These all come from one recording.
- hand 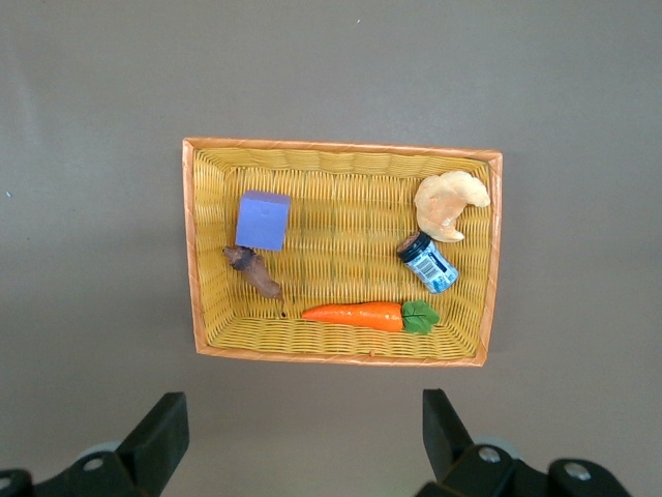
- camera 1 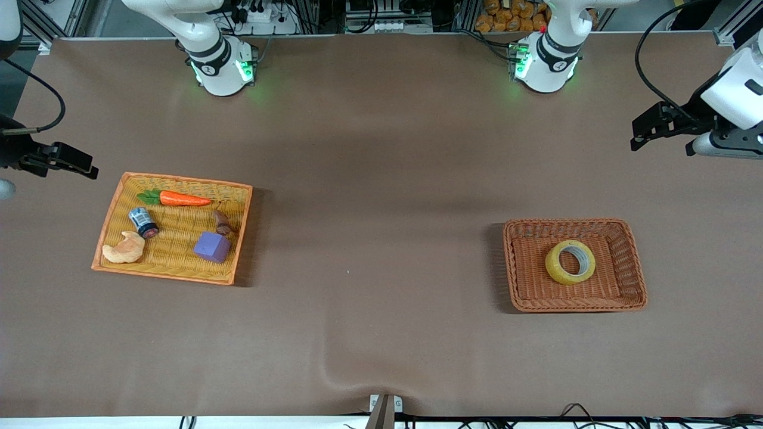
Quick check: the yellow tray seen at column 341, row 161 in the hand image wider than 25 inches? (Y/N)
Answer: N
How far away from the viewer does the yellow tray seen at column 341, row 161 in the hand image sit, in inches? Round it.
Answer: 20 inches
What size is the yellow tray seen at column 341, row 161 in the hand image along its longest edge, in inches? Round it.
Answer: 16 inches
